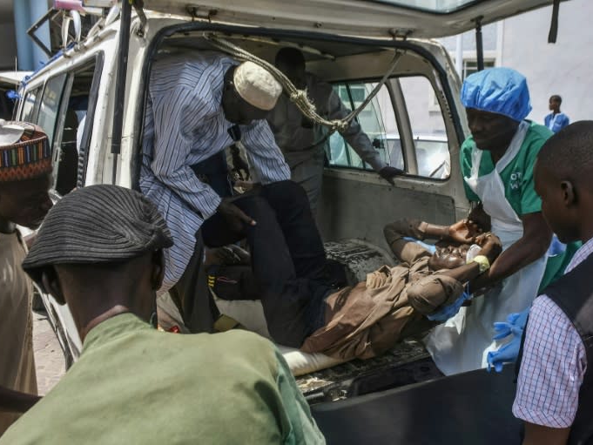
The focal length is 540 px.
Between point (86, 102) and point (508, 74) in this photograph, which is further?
point (86, 102)

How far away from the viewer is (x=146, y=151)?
8.24 ft

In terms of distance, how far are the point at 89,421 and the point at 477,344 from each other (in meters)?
2.15

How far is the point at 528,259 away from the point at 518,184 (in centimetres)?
33

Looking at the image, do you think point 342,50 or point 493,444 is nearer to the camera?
point 493,444

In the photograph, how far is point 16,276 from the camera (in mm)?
1754

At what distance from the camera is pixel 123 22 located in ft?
6.82

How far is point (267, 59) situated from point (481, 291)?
255cm

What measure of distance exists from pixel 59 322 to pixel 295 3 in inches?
89.3

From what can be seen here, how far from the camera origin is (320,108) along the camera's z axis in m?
4.52

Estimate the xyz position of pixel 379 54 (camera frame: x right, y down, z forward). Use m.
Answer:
(0.60, -1.22, 3.88)

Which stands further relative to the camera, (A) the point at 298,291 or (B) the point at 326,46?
(B) the point at 326,46

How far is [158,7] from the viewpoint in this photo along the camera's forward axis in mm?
2255

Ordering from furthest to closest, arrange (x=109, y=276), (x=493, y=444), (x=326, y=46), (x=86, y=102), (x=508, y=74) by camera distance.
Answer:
(x=86, y=102)
(x=326, y=46)
(x=508, y=74)
(x=493, y=444)
(x=109, y=276)

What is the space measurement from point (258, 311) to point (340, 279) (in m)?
0.56

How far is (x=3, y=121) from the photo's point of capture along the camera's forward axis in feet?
6.05

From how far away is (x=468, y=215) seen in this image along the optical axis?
9.88ft

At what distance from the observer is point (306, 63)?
15.3 feet

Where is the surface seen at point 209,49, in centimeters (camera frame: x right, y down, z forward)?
(-56, -111, 344)

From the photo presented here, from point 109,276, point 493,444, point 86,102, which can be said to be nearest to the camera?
point 109,276

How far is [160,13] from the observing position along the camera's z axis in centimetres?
233

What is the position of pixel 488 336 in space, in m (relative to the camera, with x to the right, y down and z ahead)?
(0.91, 0.54, 2.53)

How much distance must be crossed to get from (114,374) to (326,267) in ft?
7.62
